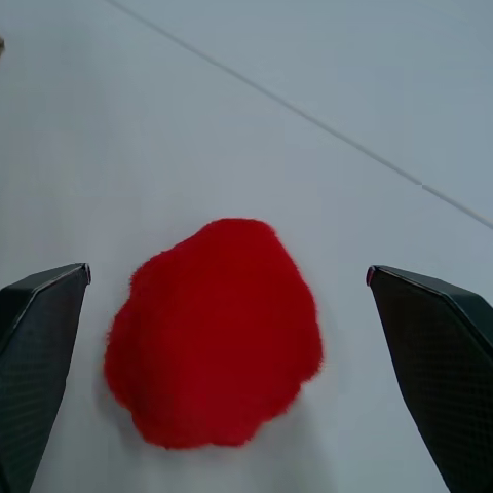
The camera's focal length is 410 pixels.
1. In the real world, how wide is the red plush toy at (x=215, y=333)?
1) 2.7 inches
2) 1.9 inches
1
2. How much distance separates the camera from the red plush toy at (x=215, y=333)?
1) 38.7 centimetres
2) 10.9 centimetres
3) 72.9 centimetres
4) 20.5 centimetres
2
